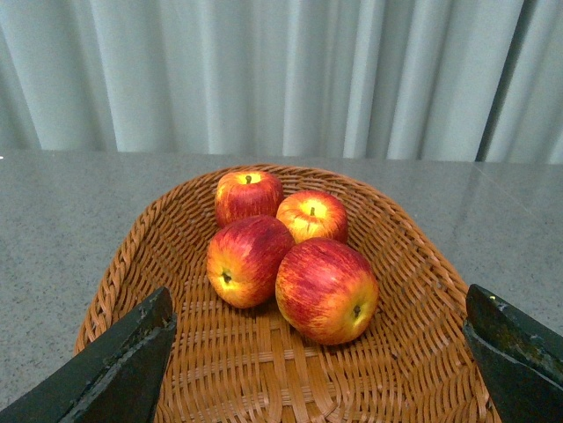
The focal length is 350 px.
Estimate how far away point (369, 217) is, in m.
0.344
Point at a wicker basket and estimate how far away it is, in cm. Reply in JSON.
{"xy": [241, 366], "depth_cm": 24.2}
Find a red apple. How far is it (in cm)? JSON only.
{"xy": [247, 194], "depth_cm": 32.3}
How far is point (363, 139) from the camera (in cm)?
63.0
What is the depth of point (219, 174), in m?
0.383
